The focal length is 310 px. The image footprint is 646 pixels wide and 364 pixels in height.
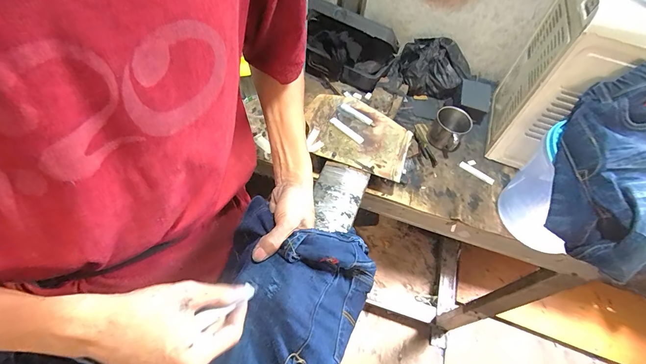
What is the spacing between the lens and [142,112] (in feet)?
0.755

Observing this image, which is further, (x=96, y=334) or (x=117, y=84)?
(x=96, y=334)

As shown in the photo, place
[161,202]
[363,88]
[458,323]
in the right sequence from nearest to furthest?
[161,202]
[363,88]
[458,323]

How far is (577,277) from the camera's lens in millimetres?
674

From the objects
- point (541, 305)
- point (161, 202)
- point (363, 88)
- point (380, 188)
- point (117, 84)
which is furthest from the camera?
point (541, 305)

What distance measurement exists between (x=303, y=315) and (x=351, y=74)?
2.059 ft

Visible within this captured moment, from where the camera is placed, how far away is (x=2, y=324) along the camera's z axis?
238 mm

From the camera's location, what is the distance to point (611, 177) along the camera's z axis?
1.406 feet

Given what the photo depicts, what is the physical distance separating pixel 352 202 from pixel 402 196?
0.457 ft

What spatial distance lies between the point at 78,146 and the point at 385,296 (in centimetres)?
133.2

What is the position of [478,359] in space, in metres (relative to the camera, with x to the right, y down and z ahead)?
(0.640, 0.730, 1.260)

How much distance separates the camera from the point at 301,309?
0.372 metres

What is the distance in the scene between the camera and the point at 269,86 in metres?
0.444

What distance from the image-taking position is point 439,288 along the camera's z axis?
4.421ft

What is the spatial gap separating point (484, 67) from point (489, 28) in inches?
4.29

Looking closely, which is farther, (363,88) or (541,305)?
(541,305)

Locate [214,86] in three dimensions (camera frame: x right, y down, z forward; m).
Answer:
(-0.097, -0.086, 0.275)

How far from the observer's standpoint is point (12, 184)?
20.6cm

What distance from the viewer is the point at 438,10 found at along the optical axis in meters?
0.898

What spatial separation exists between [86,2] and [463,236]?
71.9 centimetres

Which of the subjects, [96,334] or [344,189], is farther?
[344,189]

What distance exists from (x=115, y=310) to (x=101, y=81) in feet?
0.597

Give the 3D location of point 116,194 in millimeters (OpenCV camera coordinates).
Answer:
(-175, 11, 259)
